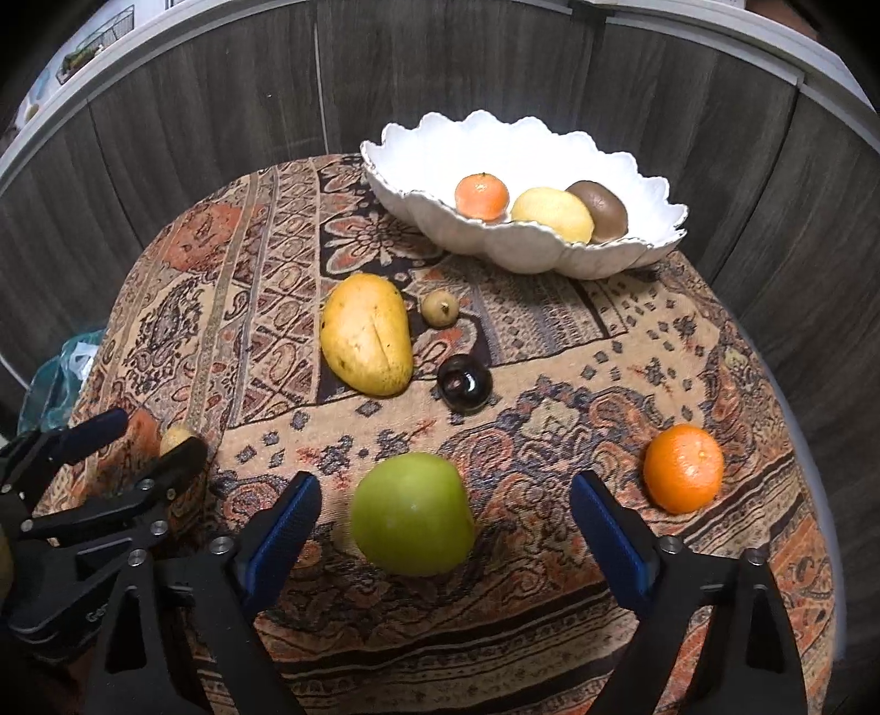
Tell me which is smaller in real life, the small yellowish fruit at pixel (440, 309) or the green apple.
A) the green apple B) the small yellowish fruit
B)

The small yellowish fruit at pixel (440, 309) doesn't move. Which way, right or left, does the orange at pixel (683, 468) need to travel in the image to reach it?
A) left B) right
A)

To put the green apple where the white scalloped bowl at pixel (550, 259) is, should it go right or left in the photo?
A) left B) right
B)

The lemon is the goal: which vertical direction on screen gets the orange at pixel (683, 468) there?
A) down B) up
B)

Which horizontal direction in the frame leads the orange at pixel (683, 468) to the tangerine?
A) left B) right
A)

